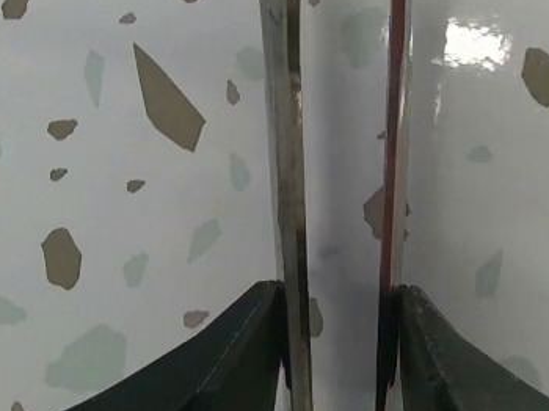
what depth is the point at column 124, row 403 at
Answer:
About 8.3 centimetres.
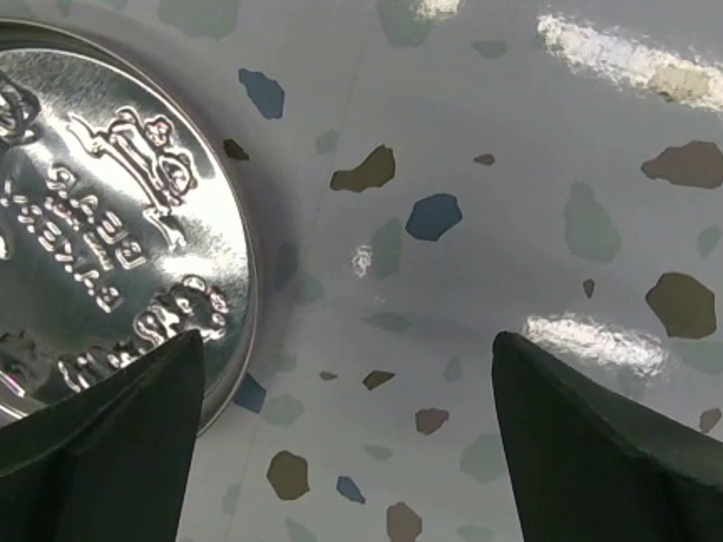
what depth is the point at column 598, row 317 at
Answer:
About 18.2 centimetres.
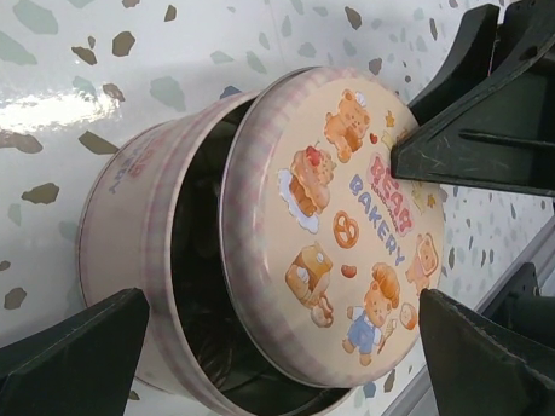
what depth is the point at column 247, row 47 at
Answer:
About 26.5 centimetres.
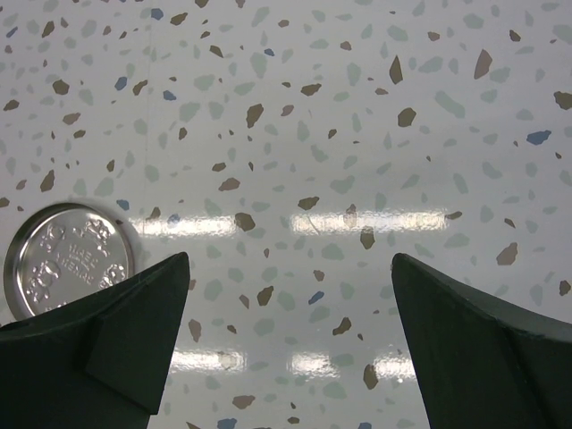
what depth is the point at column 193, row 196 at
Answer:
About 33.7 centimetres.
